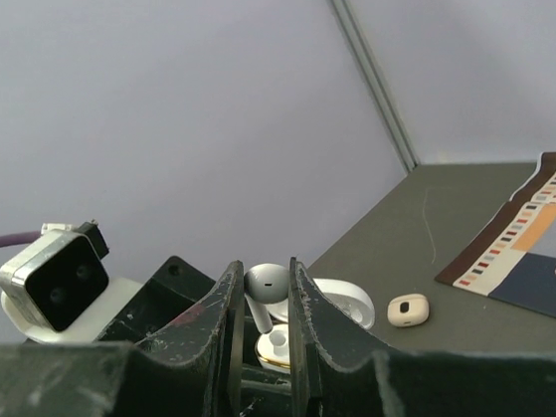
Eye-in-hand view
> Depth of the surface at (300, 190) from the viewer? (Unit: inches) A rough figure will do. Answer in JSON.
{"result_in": 32}
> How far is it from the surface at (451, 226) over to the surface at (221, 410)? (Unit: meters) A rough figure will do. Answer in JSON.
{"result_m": 0.64}
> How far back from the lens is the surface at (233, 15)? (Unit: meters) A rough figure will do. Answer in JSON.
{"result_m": 0.71}
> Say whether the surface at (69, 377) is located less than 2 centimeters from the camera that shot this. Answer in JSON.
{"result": false}
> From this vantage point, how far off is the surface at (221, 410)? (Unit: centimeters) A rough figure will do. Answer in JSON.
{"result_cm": 7}
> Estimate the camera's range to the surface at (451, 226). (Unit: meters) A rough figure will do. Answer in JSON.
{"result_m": 0.64}
